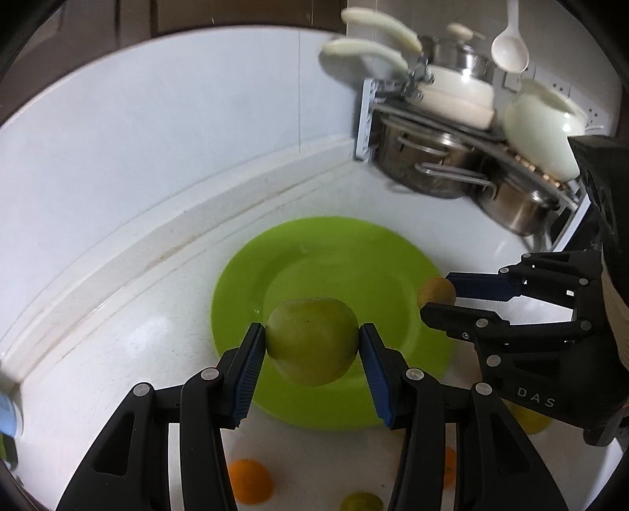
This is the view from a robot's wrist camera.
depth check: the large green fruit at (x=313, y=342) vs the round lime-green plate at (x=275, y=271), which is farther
the round lime-green plate

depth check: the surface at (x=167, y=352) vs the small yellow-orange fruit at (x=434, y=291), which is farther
the surface at (x=167, y=352)

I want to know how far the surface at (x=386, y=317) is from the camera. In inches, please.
8.2 in

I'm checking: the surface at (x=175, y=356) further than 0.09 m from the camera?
yes

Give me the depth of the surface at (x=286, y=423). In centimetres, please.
15.1 cm

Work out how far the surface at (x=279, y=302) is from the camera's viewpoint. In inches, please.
8.5 in

